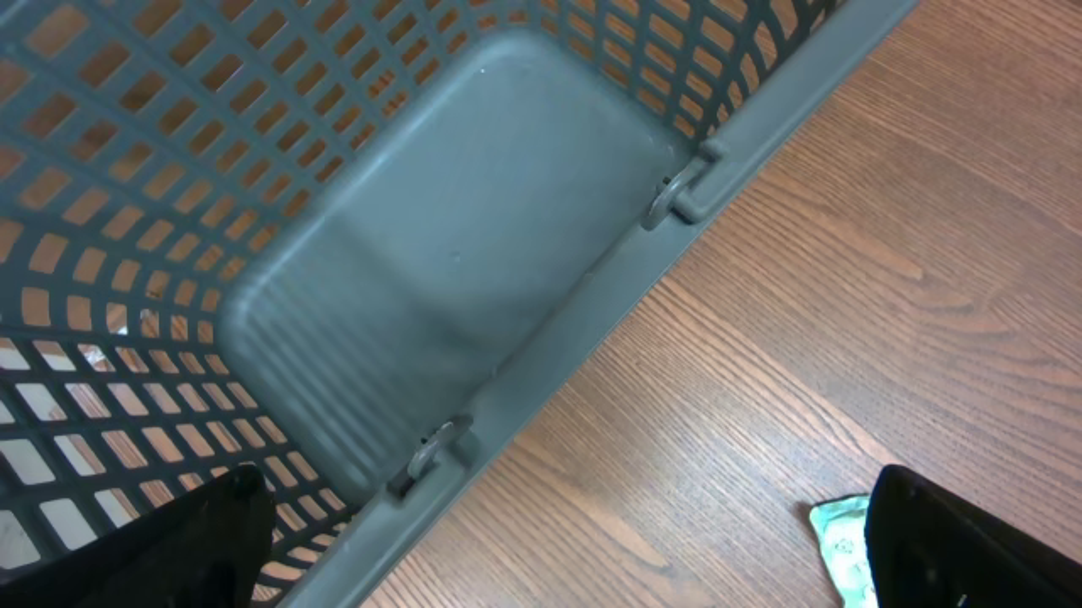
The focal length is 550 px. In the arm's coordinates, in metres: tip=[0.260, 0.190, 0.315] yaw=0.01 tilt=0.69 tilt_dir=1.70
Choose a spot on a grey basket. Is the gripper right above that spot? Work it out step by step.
Grey basket: pixel (355, 201)
Where the gripper would land: (588, 451)
Offset right in the picture ≈ -0.187 m
Offset up in the picture ≈ 0.197 m
Picture right, in the arm's axes = (cos(yaw), sin(yaw)) = (cos(0.01), sin(0.01)) = (1.000, 0.010)
Picture up, in the arm's axes = (-sin(yaw), cos(yaw)) = (-0.010, 1.000)
Move = offset right * picture right + offset up * picture up = -0.187 * (1.000, 0.010) + 0.197 * (-0.010, 1.000) = (-0.189, 0.195) m
Goal = tip + move = (0.260, 0.190) + (-0.189, 0.195) = (0.071, 0.385) m
Distance to move = sqrt((-0.189)^2 + 0.195^2) = 0.272 m
Lined up (within 0.02 m)? 0.272 >= 0.02, so no
